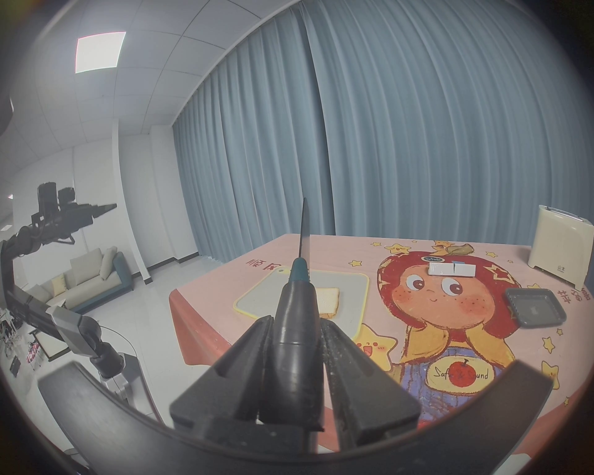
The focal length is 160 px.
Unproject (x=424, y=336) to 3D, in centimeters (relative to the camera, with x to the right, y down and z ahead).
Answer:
(18.5, 14.3, 17.1)

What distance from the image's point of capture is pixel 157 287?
77.65 inches

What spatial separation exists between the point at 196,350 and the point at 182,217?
331.3 centimetres

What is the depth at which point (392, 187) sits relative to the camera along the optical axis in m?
0.89

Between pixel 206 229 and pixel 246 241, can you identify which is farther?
pixel 206 229

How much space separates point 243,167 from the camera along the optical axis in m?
1.57

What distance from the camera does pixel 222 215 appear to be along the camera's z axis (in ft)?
6.80

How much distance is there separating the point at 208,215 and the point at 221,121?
54.84 inches

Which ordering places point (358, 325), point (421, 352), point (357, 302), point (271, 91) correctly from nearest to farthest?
point (421, 352) → point (358, 325) → point (357, 302) → point (271, 91)

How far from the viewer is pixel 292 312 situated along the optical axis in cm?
7.0

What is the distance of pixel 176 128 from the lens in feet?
7.48

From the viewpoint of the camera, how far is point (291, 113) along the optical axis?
3.457ft

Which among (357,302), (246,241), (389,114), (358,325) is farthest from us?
(246,241)

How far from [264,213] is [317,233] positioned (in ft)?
2.03

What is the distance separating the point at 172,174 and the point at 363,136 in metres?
3.44

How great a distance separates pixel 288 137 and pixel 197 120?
1809 mm

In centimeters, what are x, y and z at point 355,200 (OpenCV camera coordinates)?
(39.8, -25.9, 105.8)

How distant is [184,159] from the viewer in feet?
7.73

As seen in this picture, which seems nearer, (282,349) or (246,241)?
(282,349)

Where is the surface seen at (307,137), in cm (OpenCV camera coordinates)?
(7.9, -74.0, 106.6)

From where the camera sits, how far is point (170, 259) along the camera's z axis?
2.90 metres

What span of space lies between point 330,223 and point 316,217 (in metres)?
0.13

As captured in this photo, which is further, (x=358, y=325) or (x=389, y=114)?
(x=389, y=114)
